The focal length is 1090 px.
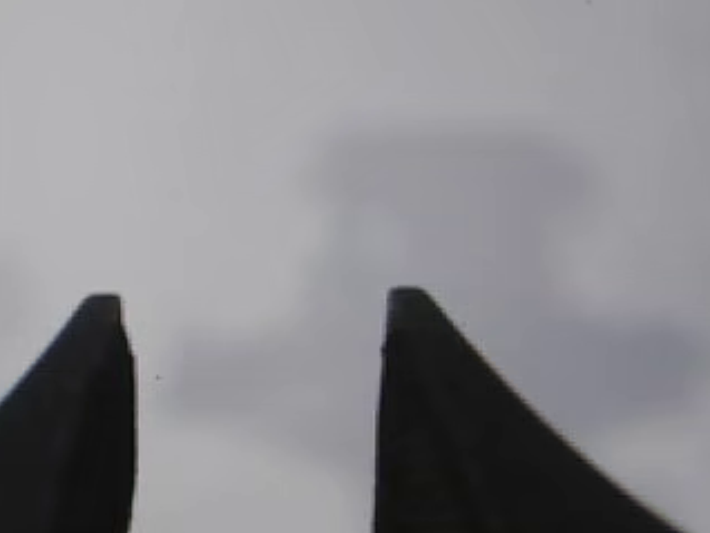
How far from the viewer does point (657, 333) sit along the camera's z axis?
39.5 centimetres

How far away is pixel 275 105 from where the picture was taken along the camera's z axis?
428 millimetres

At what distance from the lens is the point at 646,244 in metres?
0.41

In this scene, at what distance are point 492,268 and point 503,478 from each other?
319 millimetres

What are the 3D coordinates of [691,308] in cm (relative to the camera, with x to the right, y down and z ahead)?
(11.7, 1.4, 40.1)

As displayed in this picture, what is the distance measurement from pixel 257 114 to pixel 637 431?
0.583 ft

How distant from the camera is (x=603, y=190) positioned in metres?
0.42

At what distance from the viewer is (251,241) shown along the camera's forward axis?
15.60 inches

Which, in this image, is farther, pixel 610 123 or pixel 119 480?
pixel 610 123

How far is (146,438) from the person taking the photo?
35.7 centimetres

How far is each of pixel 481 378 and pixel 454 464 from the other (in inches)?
0.57

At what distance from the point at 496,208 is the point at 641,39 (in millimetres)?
110

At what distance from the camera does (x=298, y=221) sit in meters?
0.40

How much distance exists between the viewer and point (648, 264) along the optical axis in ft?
1.34

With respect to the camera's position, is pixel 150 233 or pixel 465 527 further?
pixel 150 233

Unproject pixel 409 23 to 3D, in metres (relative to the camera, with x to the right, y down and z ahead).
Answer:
(0.023, -0.102, 0.456)

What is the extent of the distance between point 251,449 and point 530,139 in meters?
0.17

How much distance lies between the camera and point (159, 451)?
355mm

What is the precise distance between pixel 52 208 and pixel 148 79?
2.75 inches

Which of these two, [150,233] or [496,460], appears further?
[150,233]

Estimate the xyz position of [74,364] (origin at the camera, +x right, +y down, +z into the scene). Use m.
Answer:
(-0.025, 0.009, 0.098)
